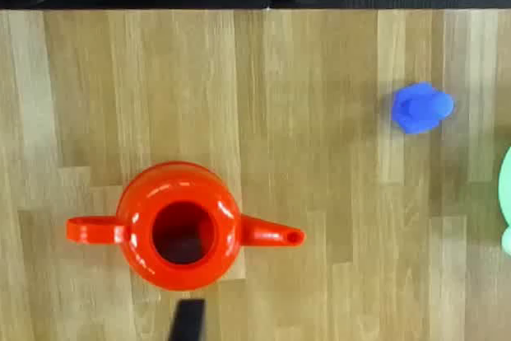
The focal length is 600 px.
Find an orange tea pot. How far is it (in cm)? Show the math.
Pixel: (178, 226)
Edges: (156, 285), (215, 174)
Size in pixels = sqrt((215 - 156)^2 + (285 - 174)^2) = 126 px
Actual size: about 10.3 cm
Distance from the camera = focal length * actual size / size in pixels = 600 * 10.3 / 126 = 49.0 cm
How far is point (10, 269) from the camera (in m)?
0.547
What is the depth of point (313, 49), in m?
0.560
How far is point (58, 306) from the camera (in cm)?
56.1
